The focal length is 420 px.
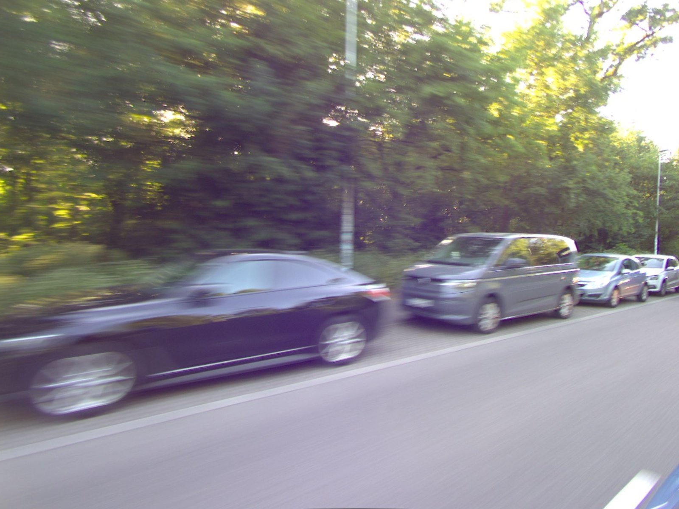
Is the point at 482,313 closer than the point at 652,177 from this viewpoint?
Yes

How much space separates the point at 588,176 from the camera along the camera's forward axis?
18.5 meters

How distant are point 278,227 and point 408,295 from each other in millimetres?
4011

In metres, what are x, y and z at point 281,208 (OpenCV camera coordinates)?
(-1.42, -1.10, 10.41)

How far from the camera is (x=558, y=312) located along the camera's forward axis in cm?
946

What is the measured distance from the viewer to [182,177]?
332 inches

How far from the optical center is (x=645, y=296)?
12.9 meters

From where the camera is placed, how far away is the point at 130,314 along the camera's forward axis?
3.97m

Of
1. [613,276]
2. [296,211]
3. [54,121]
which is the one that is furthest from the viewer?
[613,276]

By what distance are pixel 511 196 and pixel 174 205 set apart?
14257 millimetres

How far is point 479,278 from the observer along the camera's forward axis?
7.38 meters

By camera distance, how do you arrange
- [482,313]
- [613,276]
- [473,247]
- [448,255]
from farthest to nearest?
[613,276] → [473,247] → [448,255] → [482,313]

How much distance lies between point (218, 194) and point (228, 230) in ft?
3.25

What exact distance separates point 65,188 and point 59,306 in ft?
55.6

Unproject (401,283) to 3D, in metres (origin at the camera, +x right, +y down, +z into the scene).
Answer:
(1.27, 0.56, 8.53)

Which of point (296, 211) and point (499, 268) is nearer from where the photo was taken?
point (499, 268)

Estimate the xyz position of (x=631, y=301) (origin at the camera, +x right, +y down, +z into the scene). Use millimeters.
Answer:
(8933, 1378, 12533)

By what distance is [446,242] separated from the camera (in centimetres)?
930

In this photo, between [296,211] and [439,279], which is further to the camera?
[296,211]

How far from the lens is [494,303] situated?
25.3 ft

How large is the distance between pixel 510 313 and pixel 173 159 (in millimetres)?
7417

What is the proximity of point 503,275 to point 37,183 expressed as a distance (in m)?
9.26

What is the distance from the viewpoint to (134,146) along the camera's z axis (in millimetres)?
8712
